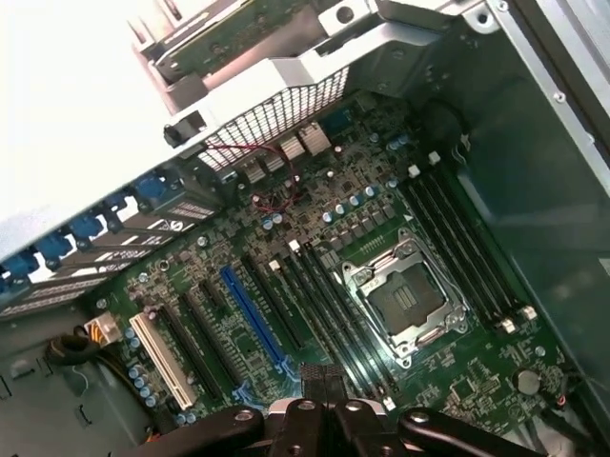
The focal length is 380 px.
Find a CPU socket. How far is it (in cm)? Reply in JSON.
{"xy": [407, 299], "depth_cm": 31.9}
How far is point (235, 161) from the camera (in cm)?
28.8
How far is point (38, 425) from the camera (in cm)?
22.5
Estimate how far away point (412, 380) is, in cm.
31.8
